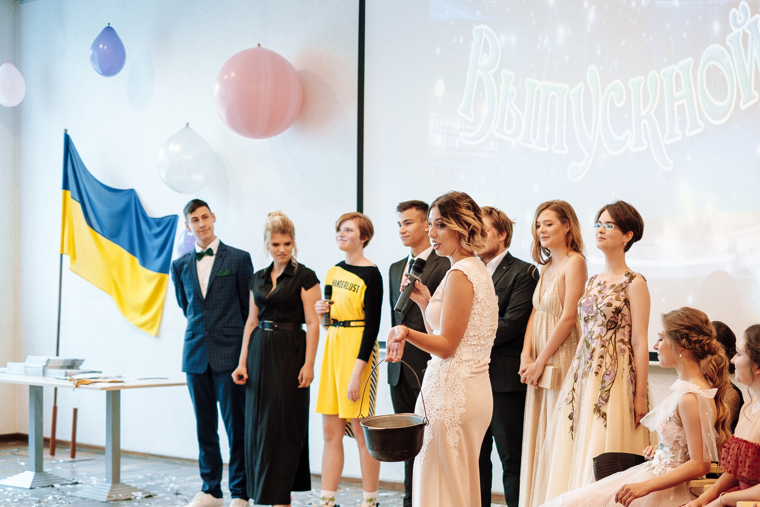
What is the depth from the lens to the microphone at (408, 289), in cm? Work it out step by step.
Edges: (422, 258), (398, 312)
True span across the line of sight: about 23.8 cm
Span in pixels = sqrt((422 - 398)^2 + (312 - 258)^2) = 59 px
Focal length: about 1420 px
Distance from the camera = focal length * true span / span in pixels = 1420 * 23.8 / 59 = 572.8 cm
